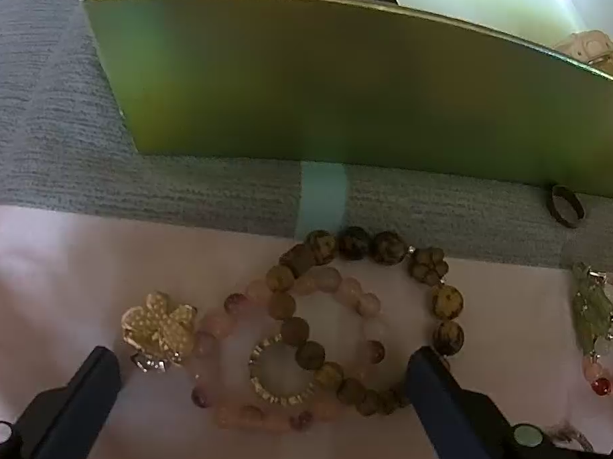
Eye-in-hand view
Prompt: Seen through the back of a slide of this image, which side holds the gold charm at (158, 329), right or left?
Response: right

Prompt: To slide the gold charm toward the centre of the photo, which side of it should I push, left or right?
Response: left

